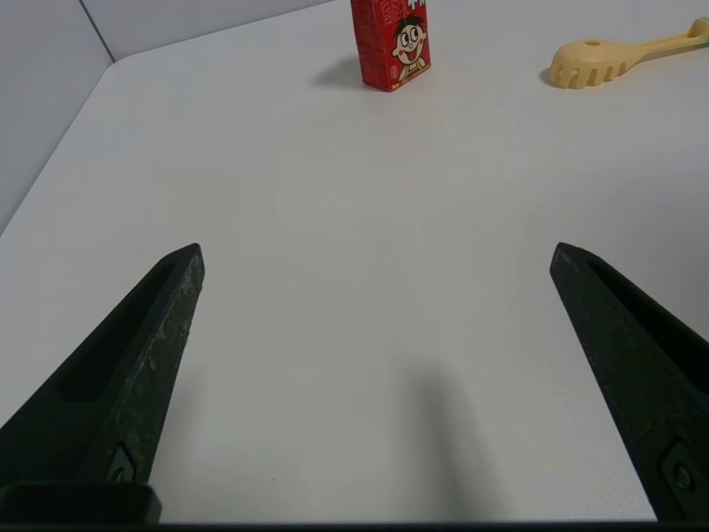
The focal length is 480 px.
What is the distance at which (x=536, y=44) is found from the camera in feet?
1.189

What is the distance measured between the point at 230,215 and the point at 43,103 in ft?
0.840

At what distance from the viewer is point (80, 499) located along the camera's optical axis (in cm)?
5.6

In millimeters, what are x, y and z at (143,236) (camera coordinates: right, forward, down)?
(-136, 300, -19)

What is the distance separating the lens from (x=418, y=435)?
7.16 inches

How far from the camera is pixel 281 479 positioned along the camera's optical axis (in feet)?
0.591

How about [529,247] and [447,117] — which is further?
[447,117]

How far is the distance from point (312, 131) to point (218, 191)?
8.2 cm

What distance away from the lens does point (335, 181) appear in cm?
29.8

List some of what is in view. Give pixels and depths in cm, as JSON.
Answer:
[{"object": "red drink carton", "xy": [392, 43], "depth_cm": 33.5}]

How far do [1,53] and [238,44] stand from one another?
0.215 metres

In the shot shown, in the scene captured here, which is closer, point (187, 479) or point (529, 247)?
point (187, 479)

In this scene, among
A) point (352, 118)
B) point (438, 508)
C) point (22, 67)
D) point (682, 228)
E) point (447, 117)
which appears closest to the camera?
point (438, 508)

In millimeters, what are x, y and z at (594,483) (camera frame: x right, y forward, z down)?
(79, 160, 72)

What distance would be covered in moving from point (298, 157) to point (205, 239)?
0.087 meters

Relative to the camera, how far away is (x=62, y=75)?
44.3 cm

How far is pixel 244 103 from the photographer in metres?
0.397

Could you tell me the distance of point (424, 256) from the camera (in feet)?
0.793
